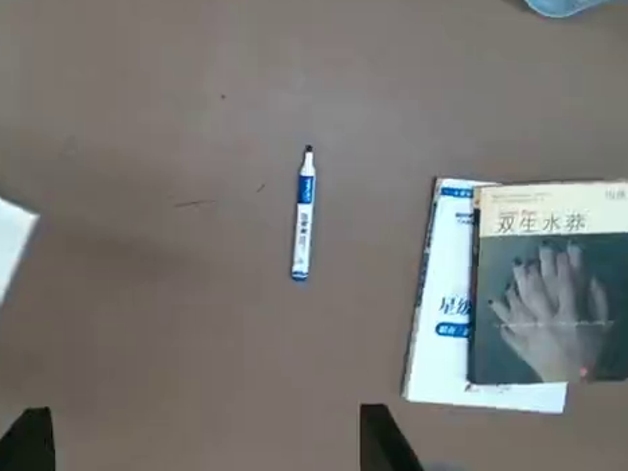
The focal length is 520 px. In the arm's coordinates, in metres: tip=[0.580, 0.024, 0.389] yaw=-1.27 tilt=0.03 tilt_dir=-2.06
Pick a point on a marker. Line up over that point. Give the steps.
Marker: at (308, 170)
Where the gripper would land: (224, 228)
Offset right in the picture ≈ 0.084 m
Offset up in the picture ≈ 0.058 m
Picture right, in the arm's axes = (cos(yaw), sin(yaw)) = (cos(-1.27), sin(-1.27)) = (0.296, -0.955)
Picture up, in the arm's axes = (-sin(yaw), cos(yaw)) = (0.955, 0.296)
Move = offset right × picture right + offset up × picture up = 0.084 × (0.296, -0.955) + 0.058 × (0.955, 0.296) = (0.080, -0.063) m
New position = tip + move = (0.580, 0.024) + (0.080, -0.063) = (0.660, -0.039) m
Distance to move = √(0.080² + (-0.063)²) = 0.102 m
Lined up to begin with (within 0.02 m)? 0.102 ≥ 0.02, so no
